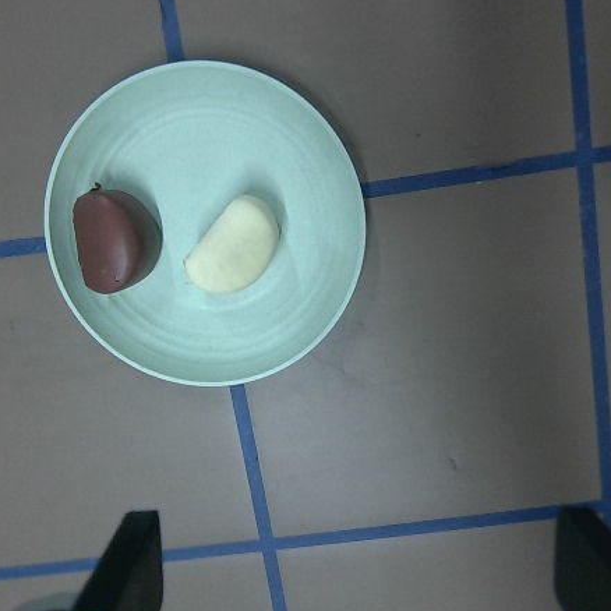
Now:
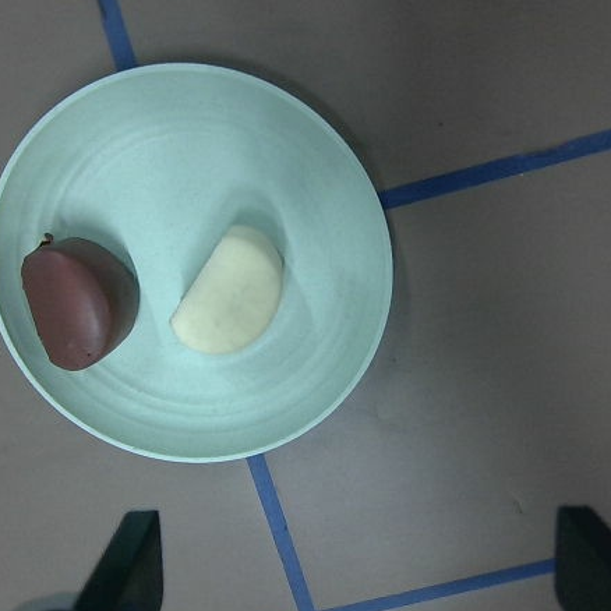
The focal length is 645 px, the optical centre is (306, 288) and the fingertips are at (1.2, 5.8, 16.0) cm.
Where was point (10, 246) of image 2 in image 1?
[66, 190]
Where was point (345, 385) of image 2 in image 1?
[316, 335]
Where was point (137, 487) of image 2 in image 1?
[137, 408]
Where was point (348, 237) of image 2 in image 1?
[333, 216]
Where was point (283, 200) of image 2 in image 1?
[286, 180]
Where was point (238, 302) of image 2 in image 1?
[239, 252]
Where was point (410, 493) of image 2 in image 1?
[364, 440]
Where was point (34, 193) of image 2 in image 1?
[90, 150]
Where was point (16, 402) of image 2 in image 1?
[50, 322]
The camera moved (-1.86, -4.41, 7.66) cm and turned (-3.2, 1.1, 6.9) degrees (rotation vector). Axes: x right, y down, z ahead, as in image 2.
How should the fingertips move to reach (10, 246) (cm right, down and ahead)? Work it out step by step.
In image 1: (66, 190)
Lens distortion: small
Without the rotation = (66, 190) rotated by (3.2, -1.1, -6.9) degrees = (37, 183)
Parallax in y = 183 - 246 = -63 px
Pixels from centre = 183 - 288 = -105 px
Depth = (focal length * move down - pixels from centre * move ahead) / parallax = (645 * (-4.41) - (-105) * 7.66) / (-63) = (-2844.45 - (-804.3)) / (-63) = -2040.15 / (-63) = 32.4 cm
Right of the camera = (x - centre x) * depth / focal length = (10 - 306) * 32.4 / 645 = -14.9 cm
Down from the camera = (y - centre y) * depth / focal length = (246 - 288) * 32.4 / 645 = -2.1 cm
From the fingertips = (right, down, depth) - fingertips = (-14.9, -2.1, 32.4) - (1.2, 5.8, 16.0) = (-16.1, -7.9, 16.4) cm
Between the fingers? no
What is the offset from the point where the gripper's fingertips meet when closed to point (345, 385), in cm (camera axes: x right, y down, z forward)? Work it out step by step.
In image 1: (316, 335)
Lens distortion: small
Without the rotation = (316, 335) rotated by (3.2, -1.1, -6.9) degrees = (307, 298)
Parallax in y = 298 - 385 = -87 px
Pixels from centre = 298 - 288 = 10 px
Depth = (focal length * move down - pixels from centre * move ahead) / parallax = (645 * (-4.41) - 10 * 7.66) / (-87) = (-2844.45 - 76.6) / (-87) = -2921.05 / (-87) = 33.6 cm
Right of the camera = (x - centre x) * depth / focal length = (345 - 306) * 33.6 / 645 = 2.0 cm
Down from the camera = (y - centre y) * depth / focal length = (385 - 288) * 33.6 / 645 = 5.1 cm
From the fingertips = (right, down, depth) - fingertips = (2.0, 5.1, 33.6) - (1.2, 5.8, 16.0) = (0.8, -0.7, 17.6) cm
Between the fingers? no
